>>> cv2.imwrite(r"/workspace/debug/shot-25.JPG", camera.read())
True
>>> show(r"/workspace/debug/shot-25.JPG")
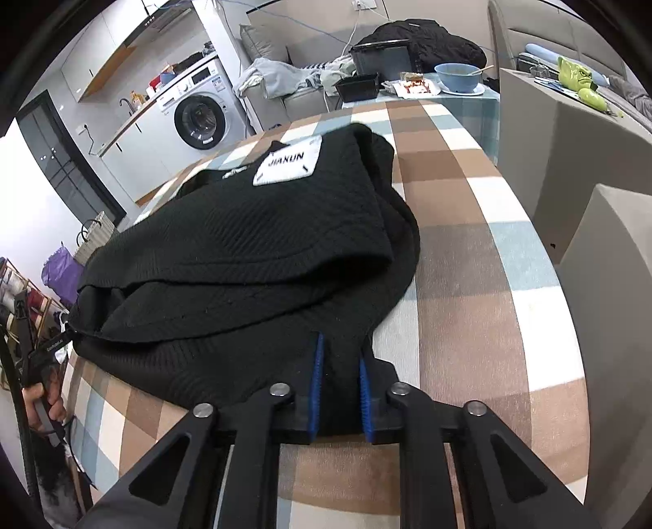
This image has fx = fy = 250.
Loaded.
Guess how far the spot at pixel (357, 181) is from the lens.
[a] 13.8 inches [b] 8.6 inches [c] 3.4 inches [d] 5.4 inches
d

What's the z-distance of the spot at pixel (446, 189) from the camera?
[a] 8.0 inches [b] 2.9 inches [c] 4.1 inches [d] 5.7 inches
a

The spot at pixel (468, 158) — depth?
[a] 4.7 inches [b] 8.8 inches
b

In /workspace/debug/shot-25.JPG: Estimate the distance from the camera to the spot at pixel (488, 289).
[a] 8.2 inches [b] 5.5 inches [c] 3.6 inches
b

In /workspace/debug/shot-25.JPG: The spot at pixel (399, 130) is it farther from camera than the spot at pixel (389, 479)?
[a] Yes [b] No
a

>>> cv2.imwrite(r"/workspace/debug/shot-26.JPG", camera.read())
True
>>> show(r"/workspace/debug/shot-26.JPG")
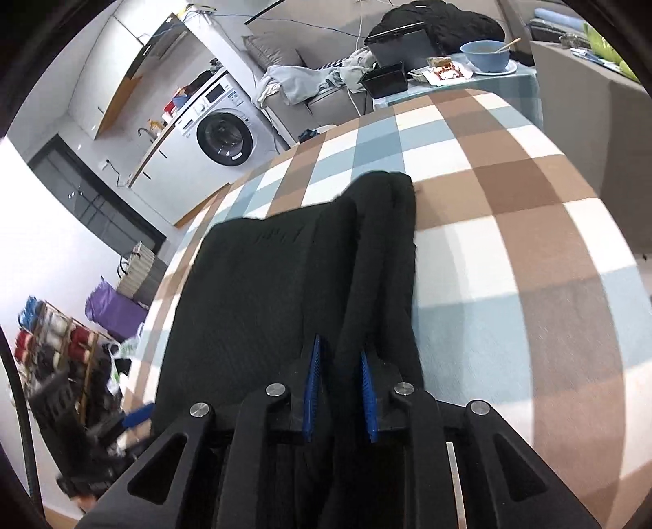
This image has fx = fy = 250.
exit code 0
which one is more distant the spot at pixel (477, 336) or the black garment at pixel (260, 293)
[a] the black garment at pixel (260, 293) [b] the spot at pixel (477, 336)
a

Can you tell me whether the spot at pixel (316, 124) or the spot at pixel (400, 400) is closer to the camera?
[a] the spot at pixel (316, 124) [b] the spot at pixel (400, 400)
b

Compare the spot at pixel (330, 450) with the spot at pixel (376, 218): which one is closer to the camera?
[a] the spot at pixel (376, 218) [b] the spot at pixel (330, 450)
b

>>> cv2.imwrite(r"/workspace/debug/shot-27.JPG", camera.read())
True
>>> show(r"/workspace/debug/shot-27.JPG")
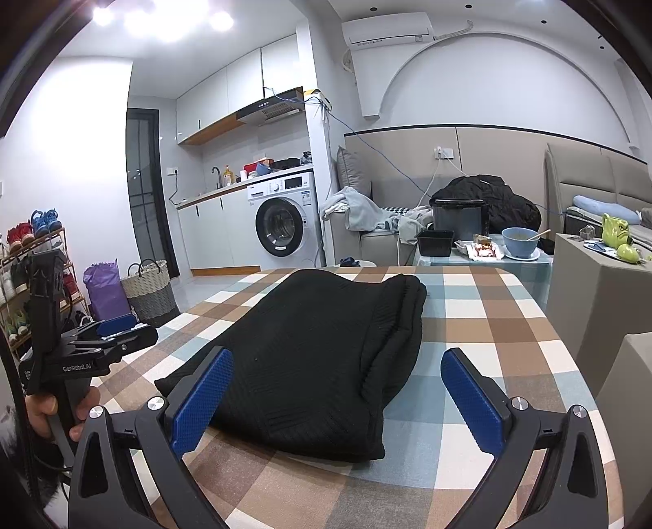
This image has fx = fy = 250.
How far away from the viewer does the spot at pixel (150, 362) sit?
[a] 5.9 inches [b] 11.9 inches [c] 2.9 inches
b

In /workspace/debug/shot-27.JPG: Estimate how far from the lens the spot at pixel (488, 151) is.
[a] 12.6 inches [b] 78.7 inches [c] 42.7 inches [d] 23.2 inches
b

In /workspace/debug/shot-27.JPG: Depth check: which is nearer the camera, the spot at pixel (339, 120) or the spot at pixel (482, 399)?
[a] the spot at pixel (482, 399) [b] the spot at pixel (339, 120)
a

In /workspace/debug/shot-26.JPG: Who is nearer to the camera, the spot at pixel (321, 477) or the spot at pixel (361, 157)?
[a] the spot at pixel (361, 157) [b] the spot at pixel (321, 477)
b

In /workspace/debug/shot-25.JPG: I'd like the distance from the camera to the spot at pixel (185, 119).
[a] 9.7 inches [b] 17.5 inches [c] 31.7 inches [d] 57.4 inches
d

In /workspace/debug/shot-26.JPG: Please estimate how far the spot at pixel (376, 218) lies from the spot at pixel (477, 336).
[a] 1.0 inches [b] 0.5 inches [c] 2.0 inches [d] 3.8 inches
d

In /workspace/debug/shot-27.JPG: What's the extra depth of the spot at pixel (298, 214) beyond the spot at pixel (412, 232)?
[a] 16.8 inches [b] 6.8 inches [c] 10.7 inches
a

